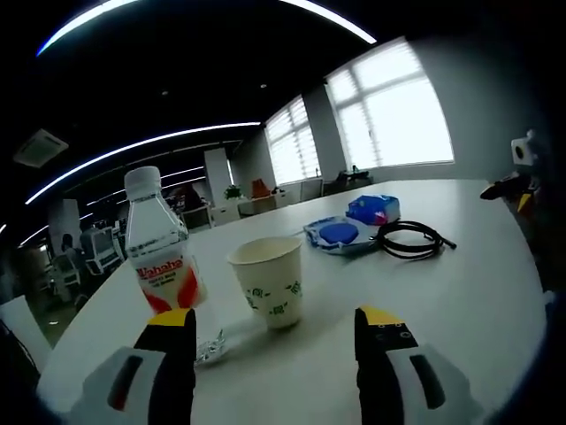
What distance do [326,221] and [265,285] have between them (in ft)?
1.17

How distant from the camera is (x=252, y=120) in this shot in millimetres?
4305

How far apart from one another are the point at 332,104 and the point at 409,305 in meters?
3.49

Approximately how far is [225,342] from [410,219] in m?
0.49

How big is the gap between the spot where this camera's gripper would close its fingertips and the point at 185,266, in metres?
0.07

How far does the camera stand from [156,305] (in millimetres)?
112

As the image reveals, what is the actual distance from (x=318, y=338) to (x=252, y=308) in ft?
0.24

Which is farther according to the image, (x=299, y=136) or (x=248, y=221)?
(x=299, y=136)

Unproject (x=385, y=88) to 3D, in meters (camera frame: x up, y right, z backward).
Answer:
(1.912, 1.469, -1.831)

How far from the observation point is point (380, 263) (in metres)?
0.26

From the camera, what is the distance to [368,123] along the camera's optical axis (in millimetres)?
2347

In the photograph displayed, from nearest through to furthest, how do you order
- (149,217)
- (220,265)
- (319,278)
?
(149,217), (319,278), (220,265)

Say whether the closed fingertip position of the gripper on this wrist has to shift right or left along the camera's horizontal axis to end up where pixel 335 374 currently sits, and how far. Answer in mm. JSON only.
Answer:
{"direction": "right", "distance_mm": 44}

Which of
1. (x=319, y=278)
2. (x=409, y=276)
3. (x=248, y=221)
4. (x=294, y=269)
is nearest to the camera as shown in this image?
(x=294, y=269)

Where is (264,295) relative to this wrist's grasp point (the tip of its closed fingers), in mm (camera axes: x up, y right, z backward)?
(-16, -13, -39)

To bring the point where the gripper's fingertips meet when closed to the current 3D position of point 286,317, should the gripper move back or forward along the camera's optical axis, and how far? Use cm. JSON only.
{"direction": "forward", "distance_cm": 4.9}

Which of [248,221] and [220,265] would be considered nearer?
[220,265]

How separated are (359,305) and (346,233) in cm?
21.1

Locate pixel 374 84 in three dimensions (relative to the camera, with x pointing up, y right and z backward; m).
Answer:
(2.046, 1.374, -1.946)

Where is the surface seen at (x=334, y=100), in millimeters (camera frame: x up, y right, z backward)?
(2176, 943, -2721)

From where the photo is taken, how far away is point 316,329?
0.539 feet

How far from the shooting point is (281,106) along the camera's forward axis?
12.578 ft

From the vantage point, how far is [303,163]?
3889 mm

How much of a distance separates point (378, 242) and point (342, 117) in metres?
3.16

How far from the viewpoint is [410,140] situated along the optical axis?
185.3 cm

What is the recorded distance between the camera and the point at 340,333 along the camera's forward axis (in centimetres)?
15.0

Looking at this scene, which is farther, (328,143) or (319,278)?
(328,143)
